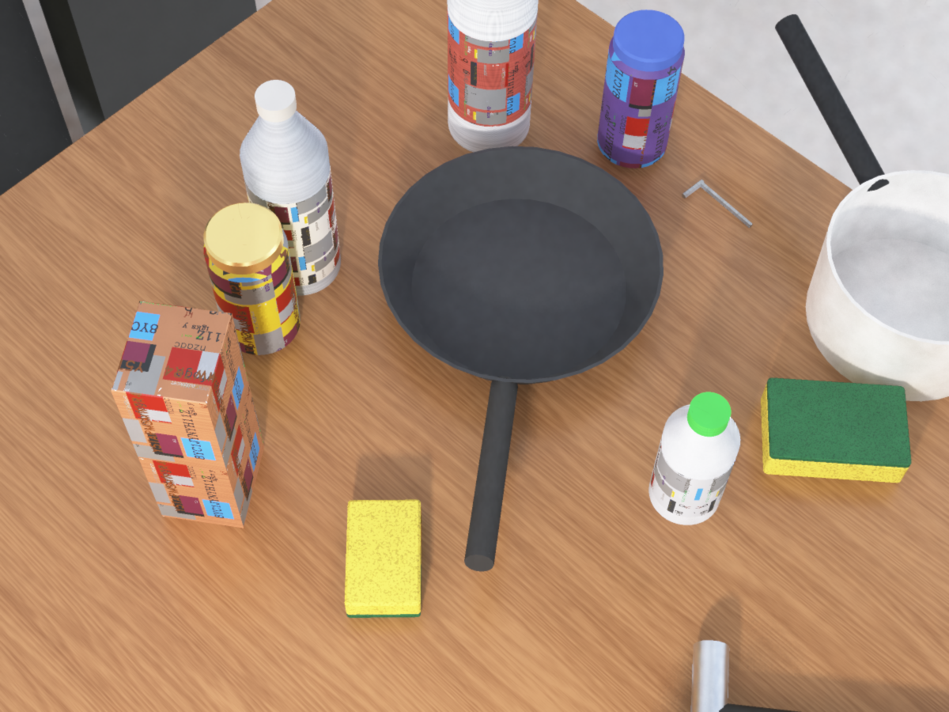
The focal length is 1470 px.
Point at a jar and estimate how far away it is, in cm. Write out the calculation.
Pixel: (252, 276)
Edges: (212, 285), (292, 271)
Span in the image = sqrt((292 - 212)**2 + (285 - 271)**2) = 81 px
Real span ~ 6.3 cm
Distance from the camera = focal length * real span / span in the image = 1470 * 6.3 / 81 = 114.3 cm
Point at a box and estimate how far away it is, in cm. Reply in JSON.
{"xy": [190, 412], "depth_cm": 99.9}
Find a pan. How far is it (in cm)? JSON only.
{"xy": [518, 284], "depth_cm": 127.5}
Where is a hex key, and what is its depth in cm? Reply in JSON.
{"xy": [718, 199], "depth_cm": 132.4}
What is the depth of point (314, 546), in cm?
115.3
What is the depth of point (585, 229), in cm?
130.5
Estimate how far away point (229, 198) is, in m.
1.323
